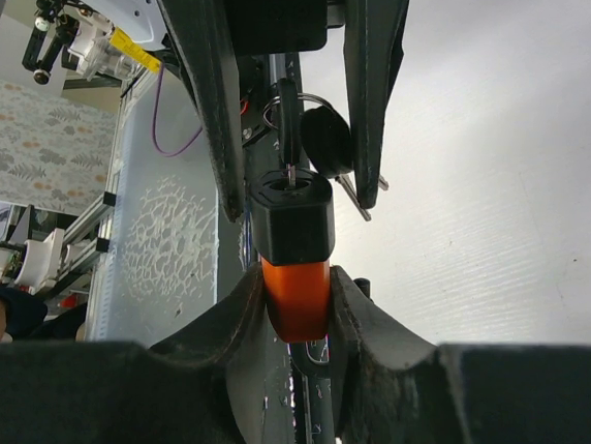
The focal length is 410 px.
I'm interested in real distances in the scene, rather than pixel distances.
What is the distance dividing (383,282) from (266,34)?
0.765ft

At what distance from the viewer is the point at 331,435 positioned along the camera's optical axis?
1.137 feet

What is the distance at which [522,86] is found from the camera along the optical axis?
0.295 meters

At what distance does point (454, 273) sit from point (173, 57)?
398 millimetres

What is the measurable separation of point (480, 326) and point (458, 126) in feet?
0.516

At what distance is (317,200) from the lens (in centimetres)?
10.3

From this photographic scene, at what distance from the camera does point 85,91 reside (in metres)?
2.518

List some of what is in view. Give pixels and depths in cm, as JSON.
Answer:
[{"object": "blocky orange padlock", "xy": [296, 284], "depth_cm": 11.4}]

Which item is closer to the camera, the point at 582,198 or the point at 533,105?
the point at 582,198

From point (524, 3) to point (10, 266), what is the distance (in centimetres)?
114.9

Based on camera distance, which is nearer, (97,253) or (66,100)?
(97,253)

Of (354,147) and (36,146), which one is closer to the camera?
(354,147)

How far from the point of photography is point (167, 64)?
50.0 cm

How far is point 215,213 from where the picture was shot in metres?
0.551

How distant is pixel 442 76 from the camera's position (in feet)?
1.144

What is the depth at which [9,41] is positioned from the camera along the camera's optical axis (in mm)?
2114

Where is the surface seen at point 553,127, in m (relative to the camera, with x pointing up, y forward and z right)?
(0.064, 0.271, 0.176)

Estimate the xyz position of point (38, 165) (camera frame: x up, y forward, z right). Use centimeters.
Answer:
(29.0, 206.2, -130.8)
